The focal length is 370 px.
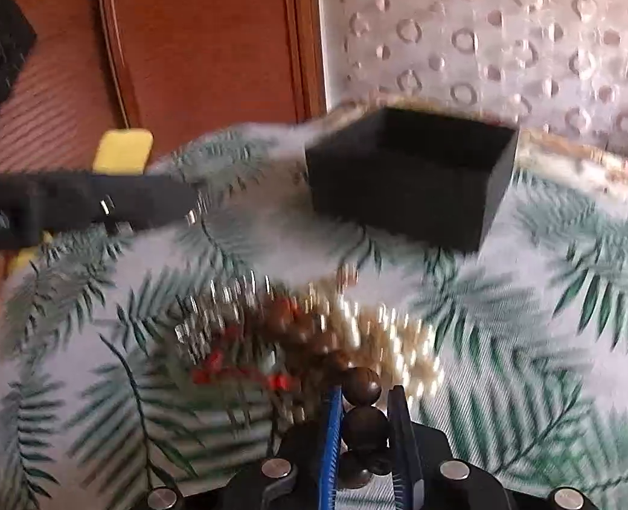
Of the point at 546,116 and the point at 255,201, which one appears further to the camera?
the point at 546,116

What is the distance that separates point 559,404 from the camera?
5.27 inches

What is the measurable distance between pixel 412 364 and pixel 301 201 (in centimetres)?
18.3

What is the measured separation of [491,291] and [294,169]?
22.9 cm

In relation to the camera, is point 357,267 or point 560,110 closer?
point 357,267

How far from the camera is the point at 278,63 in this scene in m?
1.224

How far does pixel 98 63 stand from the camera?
72.8 cm

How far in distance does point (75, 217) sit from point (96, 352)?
0.137m

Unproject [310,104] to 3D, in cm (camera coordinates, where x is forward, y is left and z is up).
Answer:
(144.1, 3.1, 62.0)

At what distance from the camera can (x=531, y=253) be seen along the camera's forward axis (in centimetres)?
21.9

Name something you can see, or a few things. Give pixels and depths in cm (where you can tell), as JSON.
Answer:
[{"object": "dark wooden bead bracelet", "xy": [364, 424]}, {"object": "wooden headboard", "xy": [186, 20], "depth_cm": 86.0}]

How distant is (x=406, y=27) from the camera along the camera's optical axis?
1794mm

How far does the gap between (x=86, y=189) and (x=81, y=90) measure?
88.1 centimetres

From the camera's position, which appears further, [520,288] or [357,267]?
[357,267]

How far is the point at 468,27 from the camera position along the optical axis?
5.245 ft

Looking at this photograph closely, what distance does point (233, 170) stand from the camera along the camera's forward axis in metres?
0.382

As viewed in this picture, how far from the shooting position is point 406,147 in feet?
1.066

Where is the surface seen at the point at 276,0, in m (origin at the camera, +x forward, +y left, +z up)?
(1.092, 0.166, 0.906)
